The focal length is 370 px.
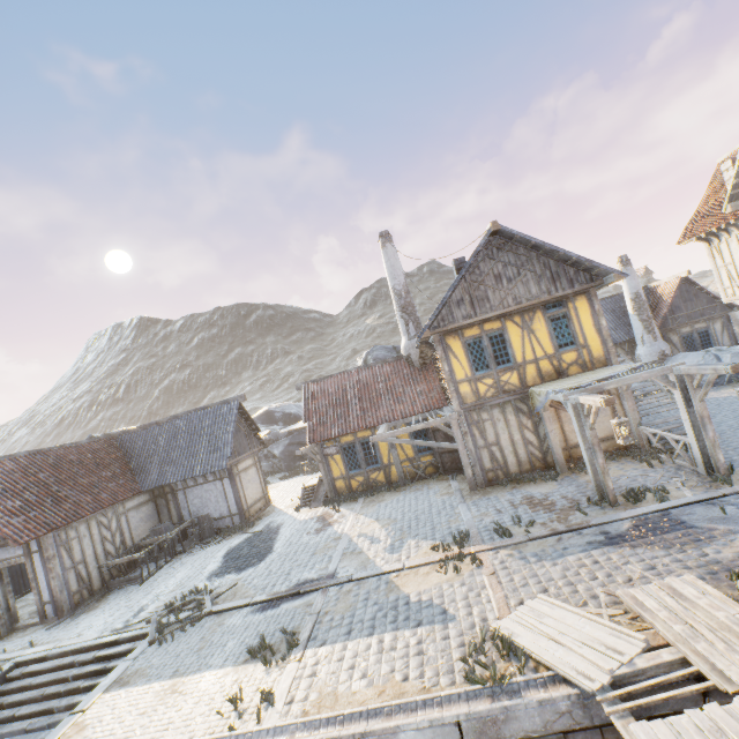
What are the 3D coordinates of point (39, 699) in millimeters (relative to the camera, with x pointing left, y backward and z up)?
(8455, -9477, -8455)

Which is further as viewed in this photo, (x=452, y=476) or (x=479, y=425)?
(x=452, y=476)

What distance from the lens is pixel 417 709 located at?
538cm

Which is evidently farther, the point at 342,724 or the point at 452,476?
the point at 452,476

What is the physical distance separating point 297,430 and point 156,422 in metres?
13.1

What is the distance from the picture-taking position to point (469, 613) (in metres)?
7.11

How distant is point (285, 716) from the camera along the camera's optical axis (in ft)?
19.5

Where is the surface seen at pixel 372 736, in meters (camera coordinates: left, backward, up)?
(-0.04, -5.19, -5.15)

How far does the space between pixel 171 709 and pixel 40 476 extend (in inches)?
493

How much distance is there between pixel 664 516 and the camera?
8.45m

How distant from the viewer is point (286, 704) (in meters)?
6.17

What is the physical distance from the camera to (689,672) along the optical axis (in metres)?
4.61

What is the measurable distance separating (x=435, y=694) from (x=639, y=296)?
2446cm

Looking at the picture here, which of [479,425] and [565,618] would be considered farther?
[479,425]

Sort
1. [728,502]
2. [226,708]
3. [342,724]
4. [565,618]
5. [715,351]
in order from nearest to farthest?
[342,724], [565,618], [226,708], [728,502], [715,351]

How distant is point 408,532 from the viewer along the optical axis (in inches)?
454

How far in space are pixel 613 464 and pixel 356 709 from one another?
10802 mm

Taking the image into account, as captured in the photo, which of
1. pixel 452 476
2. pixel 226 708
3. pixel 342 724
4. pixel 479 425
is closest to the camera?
pixel 342 724

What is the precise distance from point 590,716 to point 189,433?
18.1 meters

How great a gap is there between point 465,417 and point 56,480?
1650cm

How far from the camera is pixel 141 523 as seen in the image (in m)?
16.7

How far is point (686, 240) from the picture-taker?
1608cm

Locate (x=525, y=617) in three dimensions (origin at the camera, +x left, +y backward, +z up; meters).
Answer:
(-2.72, -6.42, -4.30)
